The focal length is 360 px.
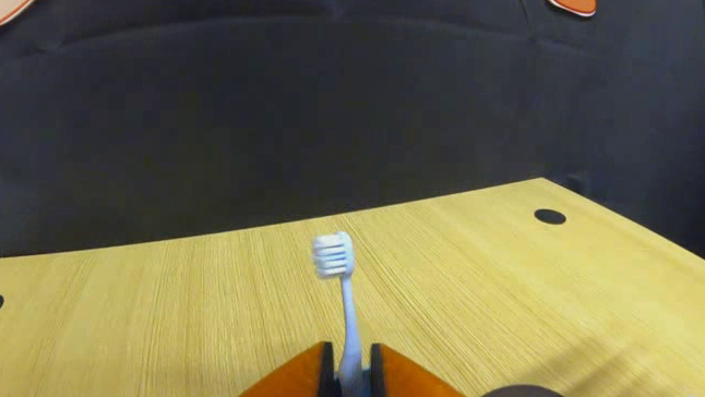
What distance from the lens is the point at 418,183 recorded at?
510mm

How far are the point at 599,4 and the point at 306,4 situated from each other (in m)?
0.547

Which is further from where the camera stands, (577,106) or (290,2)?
(577,106)

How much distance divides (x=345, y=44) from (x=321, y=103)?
87 millimetres

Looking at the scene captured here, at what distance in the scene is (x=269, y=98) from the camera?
38.2 cm

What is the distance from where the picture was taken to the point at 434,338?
0.954 feet

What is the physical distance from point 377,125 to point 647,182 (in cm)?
85.3

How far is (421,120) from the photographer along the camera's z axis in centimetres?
44.9

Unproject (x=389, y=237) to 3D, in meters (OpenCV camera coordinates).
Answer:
(0.048, 0.058, 0.446)

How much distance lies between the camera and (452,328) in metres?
0.299

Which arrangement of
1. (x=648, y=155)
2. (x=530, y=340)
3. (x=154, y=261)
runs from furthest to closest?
1. (x=648, y=155)
2. (x=154, y=261)
3. (x=530, y=340)

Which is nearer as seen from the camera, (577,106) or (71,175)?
(71,175)

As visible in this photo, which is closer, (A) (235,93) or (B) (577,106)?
(A) (235,93)

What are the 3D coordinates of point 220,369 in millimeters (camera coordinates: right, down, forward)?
(-114, 170, 252)

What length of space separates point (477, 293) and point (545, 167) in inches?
14.41

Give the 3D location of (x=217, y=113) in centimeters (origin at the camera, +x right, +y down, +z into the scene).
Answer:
(-15.8, -11.2, 37.3)

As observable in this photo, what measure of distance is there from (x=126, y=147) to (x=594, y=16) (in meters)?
0.789

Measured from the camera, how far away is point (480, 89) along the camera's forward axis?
44.6 centimetres

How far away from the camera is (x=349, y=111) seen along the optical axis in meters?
0.419

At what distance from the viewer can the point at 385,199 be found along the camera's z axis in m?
0.510

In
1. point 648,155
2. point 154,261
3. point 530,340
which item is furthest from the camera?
point 648,155

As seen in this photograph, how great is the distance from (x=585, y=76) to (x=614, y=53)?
0.121 m

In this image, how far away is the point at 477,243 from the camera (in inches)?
16.70
